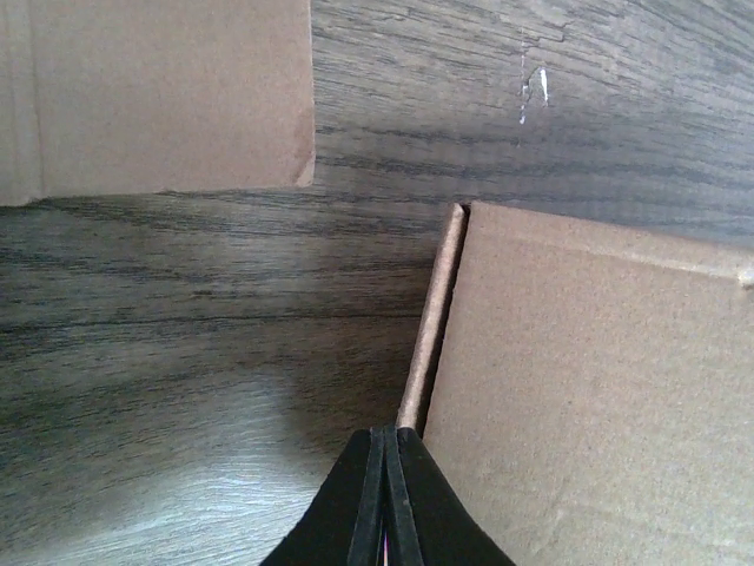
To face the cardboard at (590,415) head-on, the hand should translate 43mm to the right and 7mm up.
